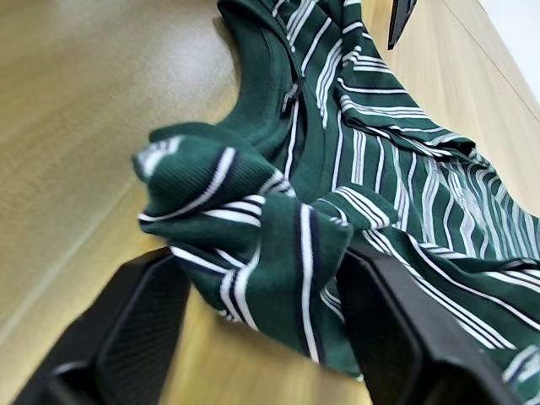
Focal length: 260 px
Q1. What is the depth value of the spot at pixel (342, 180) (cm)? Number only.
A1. 15.7

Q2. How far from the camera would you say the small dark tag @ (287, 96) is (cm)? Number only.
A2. 15.7

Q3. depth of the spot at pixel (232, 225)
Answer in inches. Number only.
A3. 3.3

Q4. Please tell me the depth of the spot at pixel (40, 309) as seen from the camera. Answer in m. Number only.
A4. 0.080

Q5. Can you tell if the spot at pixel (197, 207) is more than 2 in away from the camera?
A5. yes

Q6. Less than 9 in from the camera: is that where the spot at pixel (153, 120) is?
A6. yes

